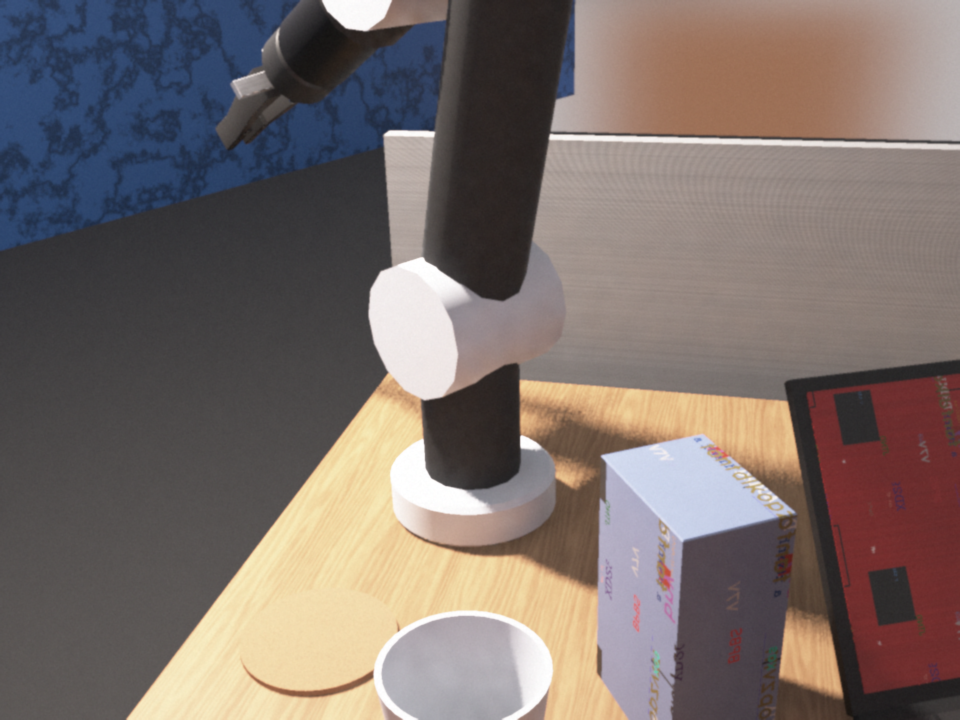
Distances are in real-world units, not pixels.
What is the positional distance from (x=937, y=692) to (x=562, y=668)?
21.6 centimetres

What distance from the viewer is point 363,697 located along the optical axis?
2.071ft

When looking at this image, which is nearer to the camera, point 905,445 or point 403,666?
point 403,666

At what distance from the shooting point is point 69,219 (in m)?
3.733

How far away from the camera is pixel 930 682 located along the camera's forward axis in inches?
23.64

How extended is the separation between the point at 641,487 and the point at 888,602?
0.177 meters

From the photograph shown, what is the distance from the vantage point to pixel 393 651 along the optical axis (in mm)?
524

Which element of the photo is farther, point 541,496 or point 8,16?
point 8,16

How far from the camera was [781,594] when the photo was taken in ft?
1.775

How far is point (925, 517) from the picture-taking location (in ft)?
2.029

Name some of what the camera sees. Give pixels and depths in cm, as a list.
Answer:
- box (691, 584): 51.6 cm

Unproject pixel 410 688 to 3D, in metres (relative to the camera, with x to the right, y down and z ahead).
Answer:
(-0.036, 0.169, 0.539)

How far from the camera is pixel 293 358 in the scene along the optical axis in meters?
2.675

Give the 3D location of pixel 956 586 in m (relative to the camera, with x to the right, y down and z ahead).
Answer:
(0.279, 0.132, 0.613)

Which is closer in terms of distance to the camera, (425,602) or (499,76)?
(499,76)

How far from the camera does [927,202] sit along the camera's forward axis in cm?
92.3

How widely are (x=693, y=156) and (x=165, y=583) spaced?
4.173 ft

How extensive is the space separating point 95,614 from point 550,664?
143.6cm
